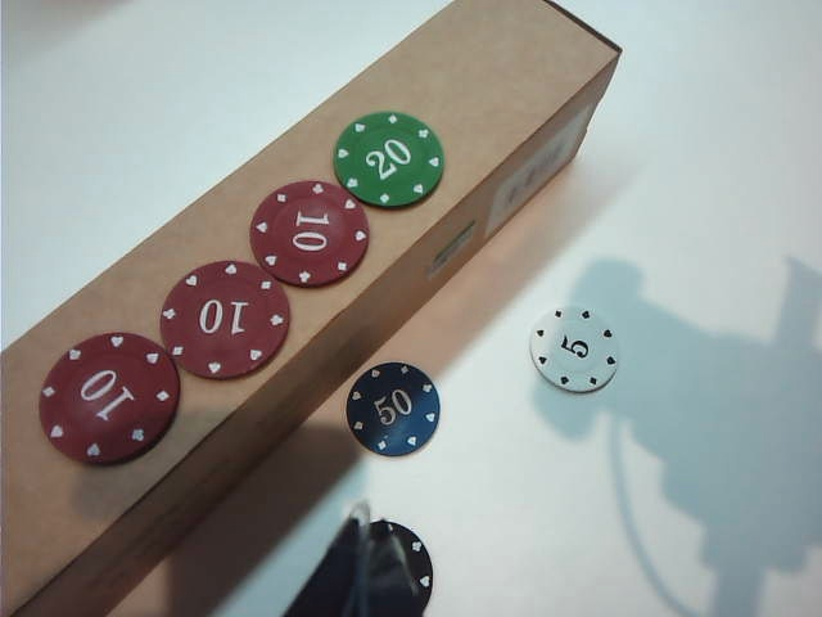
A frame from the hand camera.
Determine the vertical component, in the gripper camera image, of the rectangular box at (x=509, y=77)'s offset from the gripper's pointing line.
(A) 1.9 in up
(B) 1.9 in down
A
